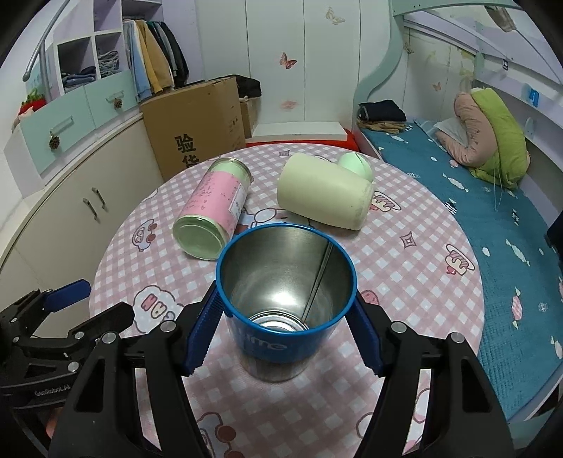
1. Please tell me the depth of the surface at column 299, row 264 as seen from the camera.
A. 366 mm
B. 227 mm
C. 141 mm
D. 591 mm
C. 141 mm
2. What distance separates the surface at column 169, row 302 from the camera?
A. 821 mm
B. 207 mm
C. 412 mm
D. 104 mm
B. 207 mm
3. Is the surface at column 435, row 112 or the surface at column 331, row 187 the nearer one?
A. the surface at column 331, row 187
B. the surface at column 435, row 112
A. the surface at column 331, row 187
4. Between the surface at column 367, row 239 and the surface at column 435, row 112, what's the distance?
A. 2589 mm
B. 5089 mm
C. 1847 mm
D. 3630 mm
C. 1847 mm
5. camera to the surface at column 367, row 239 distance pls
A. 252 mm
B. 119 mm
A. 252 mm
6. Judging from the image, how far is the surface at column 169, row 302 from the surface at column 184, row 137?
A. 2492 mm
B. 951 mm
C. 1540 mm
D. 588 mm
B. 951 mm
